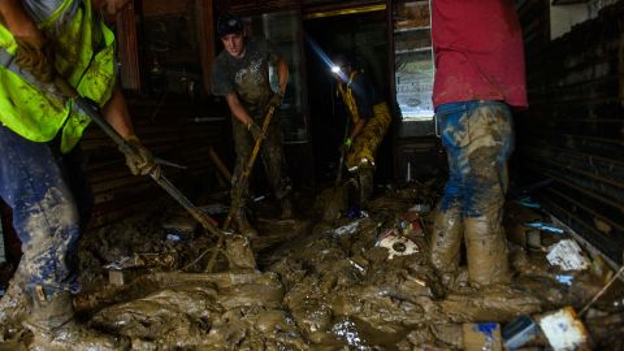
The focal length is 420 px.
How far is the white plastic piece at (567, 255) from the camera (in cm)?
255.7
